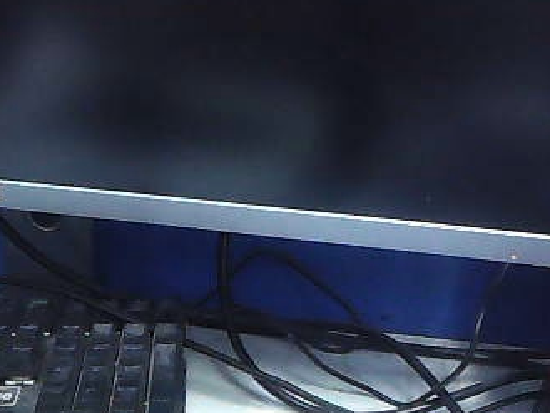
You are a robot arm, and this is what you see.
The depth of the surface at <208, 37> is 37.5 centimeters.
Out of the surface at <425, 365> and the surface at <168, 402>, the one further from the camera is the surface at <425, 365>.
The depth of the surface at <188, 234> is 55.8 centimeters.
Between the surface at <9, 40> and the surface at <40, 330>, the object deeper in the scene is the surface at <40, 330>.
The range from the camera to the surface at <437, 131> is 37.9 centimeters.
